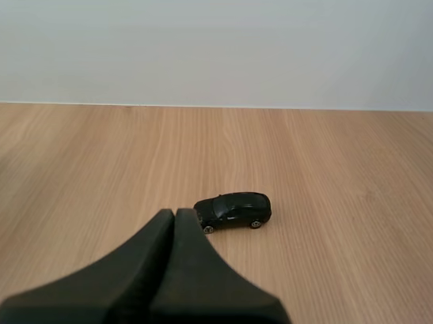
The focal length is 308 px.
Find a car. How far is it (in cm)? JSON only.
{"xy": [233, 211], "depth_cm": 25.5}
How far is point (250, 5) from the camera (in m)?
0.351
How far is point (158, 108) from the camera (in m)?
0.427
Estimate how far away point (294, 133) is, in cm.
38.3
